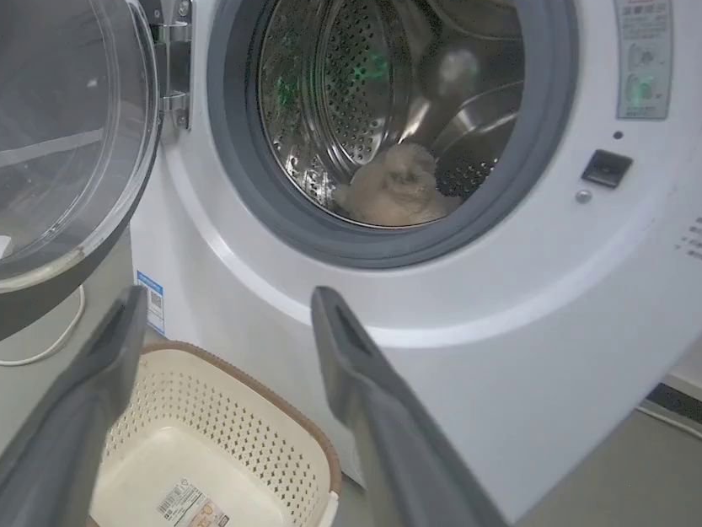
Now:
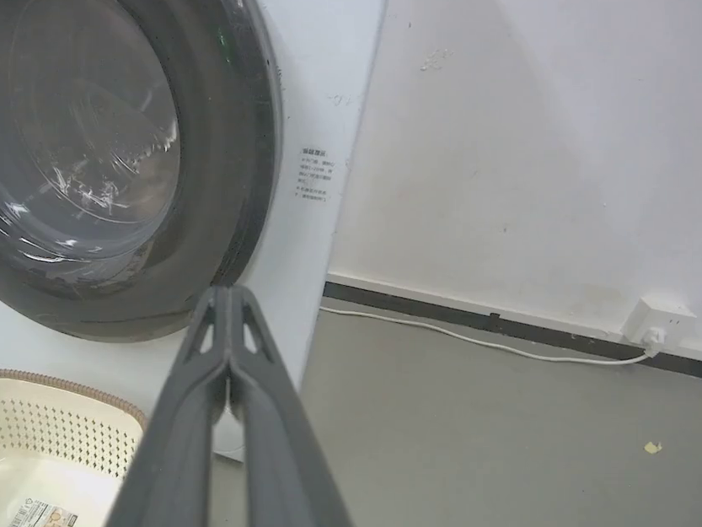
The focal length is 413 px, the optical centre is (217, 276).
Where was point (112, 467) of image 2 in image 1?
[275, 483]
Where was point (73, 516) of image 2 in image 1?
[225, 517]
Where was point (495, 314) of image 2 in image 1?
out of view
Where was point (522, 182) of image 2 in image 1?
out of view
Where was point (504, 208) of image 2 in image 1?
out of view
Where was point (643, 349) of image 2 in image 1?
out of view
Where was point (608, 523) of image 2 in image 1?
out of view
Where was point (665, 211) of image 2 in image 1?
out of view
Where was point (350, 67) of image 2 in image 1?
out of view
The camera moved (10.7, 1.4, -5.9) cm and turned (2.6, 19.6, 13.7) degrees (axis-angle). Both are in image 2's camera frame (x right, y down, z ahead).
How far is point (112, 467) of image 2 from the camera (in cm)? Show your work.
In image 1: (275, 483)
Lens distortion: small
Without the rotation = (275, 483) rotated by (-2.6, -19.6, -13.7) degrees = (184, 502)
Disparity in x = 184 - 112 = 72 px
Pixels from centre = 184 - 217 = -33 px
Depth = (focal length * move right - pixels from centre * move ahead) / disparity = (413 * 10.7 - (-33) * (-5.9)) / 72 = (4419.1 - 194.7) / 72 = 4224.4 / 72 = 58.7 cm
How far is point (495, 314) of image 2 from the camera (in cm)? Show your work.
In image 1: out of view, so can't triangulate
Depth: about 90.1 cm
